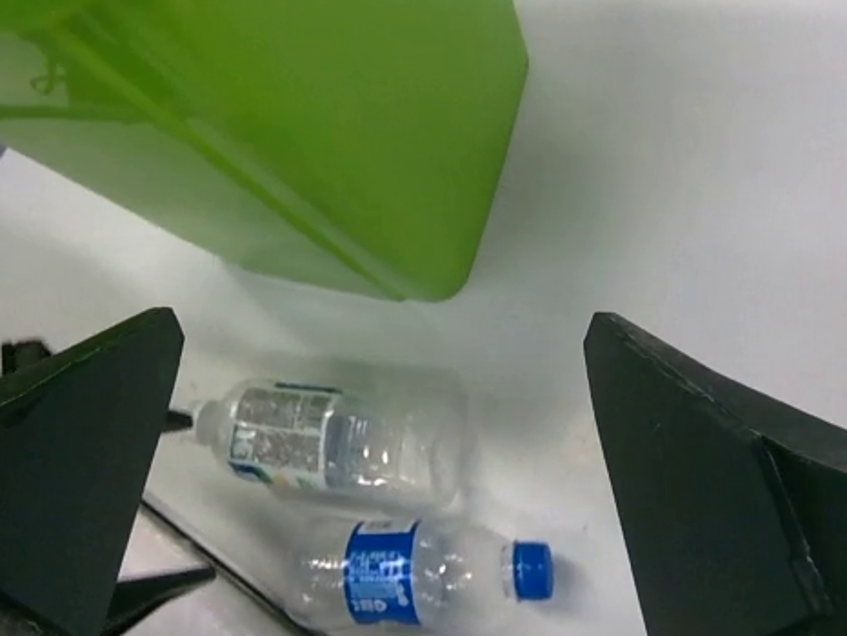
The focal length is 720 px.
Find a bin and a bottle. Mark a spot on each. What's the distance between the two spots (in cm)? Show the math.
Bin: at (235, 15), depth ≈ 24.3 cm
Bottle: at (440, 576), depth ≈ 39.5 cm
Gap in the image plane ≈ 27.6 cm
Depth gap = 39.5 − 24.3 = 15.2 cm
Straight-line distance = √(gap in the image plane² + depth gap²) = √(27.6² + 15.2²) = 31.5 cm
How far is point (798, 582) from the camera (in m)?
0.068
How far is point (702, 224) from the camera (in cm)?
46.4
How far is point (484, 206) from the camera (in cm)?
51.3
